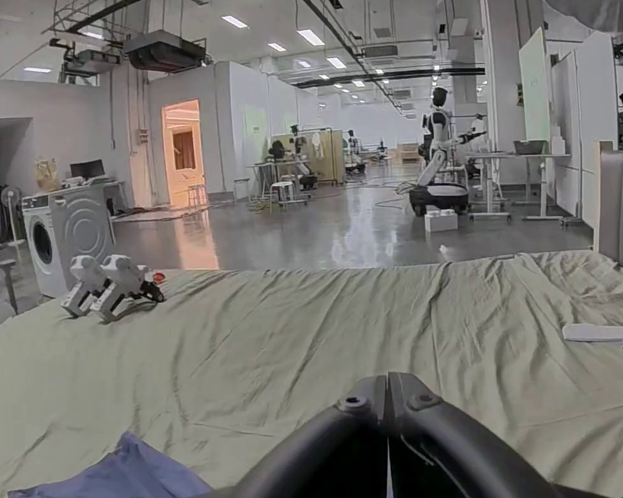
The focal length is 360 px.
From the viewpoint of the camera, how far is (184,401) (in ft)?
2.02

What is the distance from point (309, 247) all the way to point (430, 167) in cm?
173.9

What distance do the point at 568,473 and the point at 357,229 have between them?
378.1 cm

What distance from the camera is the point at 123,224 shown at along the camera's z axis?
648.4cm

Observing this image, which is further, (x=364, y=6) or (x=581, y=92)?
(x=364, y=6)

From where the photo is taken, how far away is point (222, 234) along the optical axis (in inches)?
184.01

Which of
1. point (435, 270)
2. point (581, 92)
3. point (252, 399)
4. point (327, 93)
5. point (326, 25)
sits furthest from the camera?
point (327, 93)

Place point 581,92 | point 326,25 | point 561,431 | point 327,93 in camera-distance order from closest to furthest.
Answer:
point 561,431 < point 581,92 < point 326,25 < point 327,93

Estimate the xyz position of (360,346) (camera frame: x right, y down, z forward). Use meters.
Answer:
(0.096, 0.202, 0.736)

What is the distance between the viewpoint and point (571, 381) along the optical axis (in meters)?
0.47

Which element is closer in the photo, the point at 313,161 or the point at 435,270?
the point at 435,270

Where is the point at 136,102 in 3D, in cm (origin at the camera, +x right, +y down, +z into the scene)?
(-401.1, -306.6, 716.4)

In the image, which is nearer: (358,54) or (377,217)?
(377,217)

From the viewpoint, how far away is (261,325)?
0.89 metres

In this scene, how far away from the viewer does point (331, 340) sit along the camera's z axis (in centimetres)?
77.5

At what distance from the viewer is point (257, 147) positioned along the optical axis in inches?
299.87

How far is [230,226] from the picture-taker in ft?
16.84

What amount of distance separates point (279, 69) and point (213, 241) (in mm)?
5210

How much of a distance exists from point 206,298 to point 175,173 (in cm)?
725.8

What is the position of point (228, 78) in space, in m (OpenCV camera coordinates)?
(-1.822, -3.388, 6.862)

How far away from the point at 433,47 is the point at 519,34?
2360 millimetres

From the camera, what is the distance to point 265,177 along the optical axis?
23.015 ft

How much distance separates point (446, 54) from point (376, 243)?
5.40m
